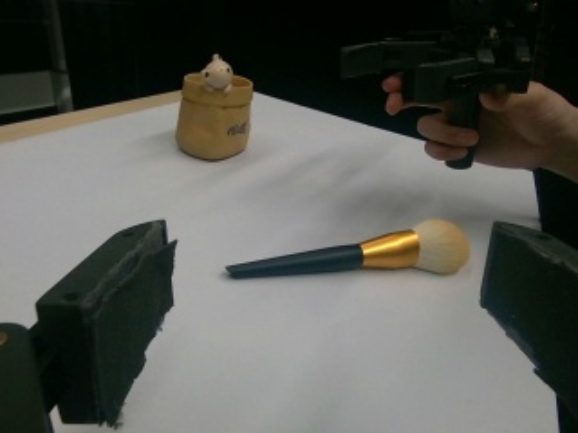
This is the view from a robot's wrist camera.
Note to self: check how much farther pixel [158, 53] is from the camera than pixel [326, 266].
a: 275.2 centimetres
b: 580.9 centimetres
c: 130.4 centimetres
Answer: c: 130.4 centimetres
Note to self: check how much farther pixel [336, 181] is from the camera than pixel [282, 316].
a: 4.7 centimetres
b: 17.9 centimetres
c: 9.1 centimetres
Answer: b: 17.9 centimetres
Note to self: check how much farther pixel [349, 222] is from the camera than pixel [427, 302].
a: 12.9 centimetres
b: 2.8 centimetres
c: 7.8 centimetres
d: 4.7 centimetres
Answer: c: 7.8 centimetres
